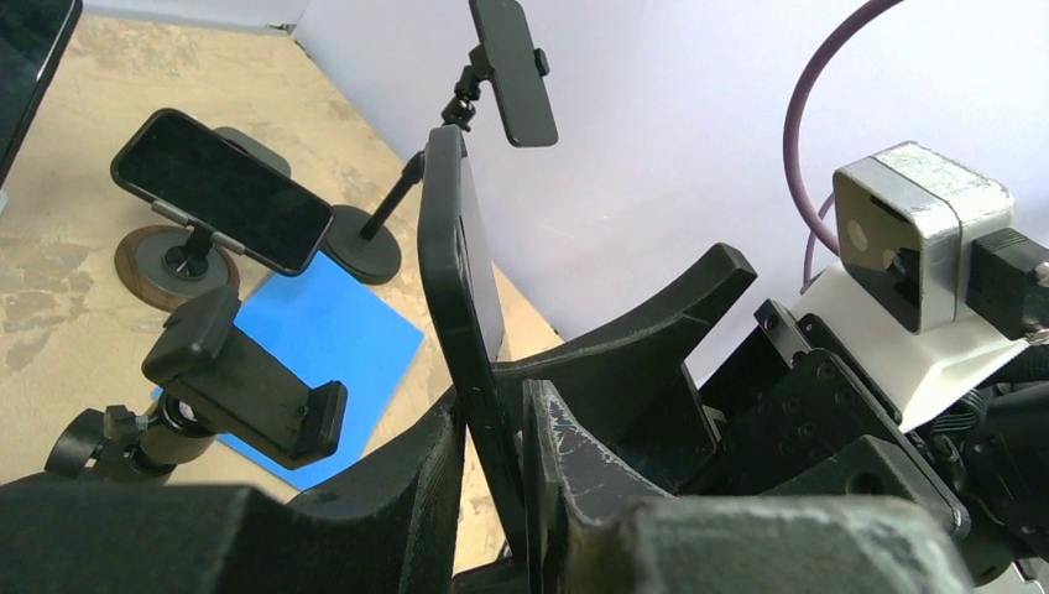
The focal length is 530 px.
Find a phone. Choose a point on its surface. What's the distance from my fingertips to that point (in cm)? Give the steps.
Where the fingertips would meet: pixel (504, 392), depth ≈ 14.8 cm
Phone: pixel (179, 167), depth ≈ 40.0 cm
Ahead = object depth − fingertip depth = 40.0 − 14.8 = 25.2 cm
Right of the fingertips ≈ -26.0 cm
Down from the fingertips ≈ -12.7 cm
Distance = √(ahead² + right² + down²) = √(25.2² + (-26.0)² + (-12.7)²) = 38.4 cm
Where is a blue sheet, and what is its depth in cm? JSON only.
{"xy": [333, 333], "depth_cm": 52.3}
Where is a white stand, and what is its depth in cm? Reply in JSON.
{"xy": [930, 365], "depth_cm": 14.4}
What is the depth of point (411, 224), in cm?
75.2
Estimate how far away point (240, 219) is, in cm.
41.9
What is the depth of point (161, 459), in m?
0.213
